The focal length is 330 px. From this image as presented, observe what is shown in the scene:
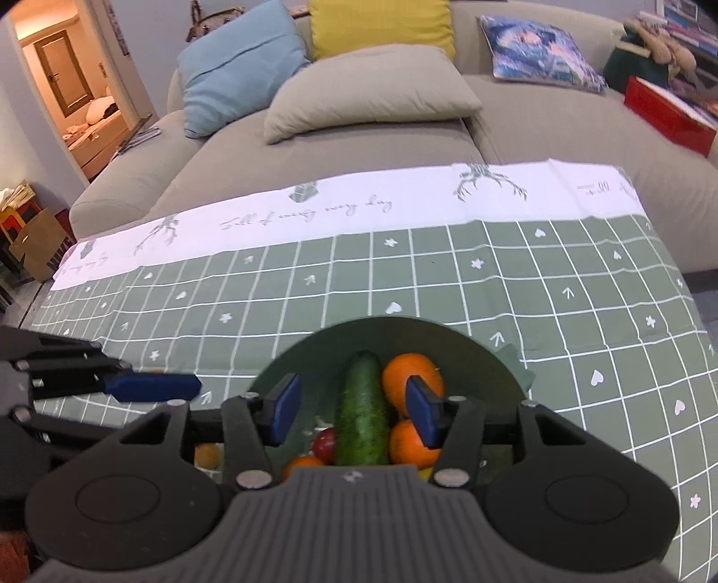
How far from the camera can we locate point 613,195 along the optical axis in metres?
0.372

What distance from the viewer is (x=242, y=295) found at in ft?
1.270

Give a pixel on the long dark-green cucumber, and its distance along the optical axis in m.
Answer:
(363,412), 0.216 m

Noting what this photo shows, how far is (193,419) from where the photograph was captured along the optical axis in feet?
0.269

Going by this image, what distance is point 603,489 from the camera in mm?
44

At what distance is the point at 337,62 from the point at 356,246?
603 mm

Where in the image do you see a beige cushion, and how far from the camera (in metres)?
(368, 90), 0.559 metres

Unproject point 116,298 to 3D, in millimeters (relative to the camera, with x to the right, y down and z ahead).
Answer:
(-390, -8, 448)

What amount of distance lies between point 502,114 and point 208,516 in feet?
2.473

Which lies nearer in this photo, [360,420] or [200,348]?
[360,420]

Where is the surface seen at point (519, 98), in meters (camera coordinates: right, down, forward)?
(0.380, -0.472, 0.605)

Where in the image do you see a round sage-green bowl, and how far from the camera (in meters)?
(471, 347), 0.208 meters

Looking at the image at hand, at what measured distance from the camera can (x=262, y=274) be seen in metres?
0.404

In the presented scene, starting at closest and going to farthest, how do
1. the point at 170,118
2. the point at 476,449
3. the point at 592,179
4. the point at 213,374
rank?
the point at 476,449 < the point at 213,374 < the point at 592,179 < the point at 170,118

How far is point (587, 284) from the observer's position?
0.982ft

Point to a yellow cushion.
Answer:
(382, 27)

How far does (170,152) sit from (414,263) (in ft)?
2.688

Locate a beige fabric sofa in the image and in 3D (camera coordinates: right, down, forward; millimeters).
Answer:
(340, 148), at (-27, -281, 569)

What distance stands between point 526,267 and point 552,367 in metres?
0.120

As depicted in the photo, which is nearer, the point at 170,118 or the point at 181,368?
the point at 181,368

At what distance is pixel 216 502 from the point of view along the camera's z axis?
4.7 cm

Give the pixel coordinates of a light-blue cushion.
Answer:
[237,62]

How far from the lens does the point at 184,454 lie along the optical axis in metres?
0.064
